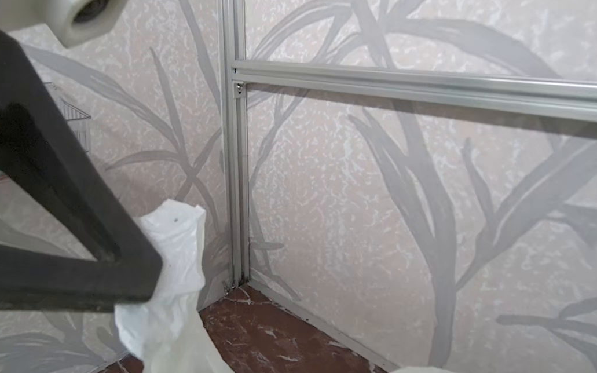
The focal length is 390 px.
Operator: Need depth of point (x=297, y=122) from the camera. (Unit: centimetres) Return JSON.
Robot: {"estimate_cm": 64.5}
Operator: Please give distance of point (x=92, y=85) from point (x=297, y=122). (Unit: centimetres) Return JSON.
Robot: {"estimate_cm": 31.6}
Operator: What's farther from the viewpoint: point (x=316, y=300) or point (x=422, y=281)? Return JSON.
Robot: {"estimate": "point (x=316, y=300)"}
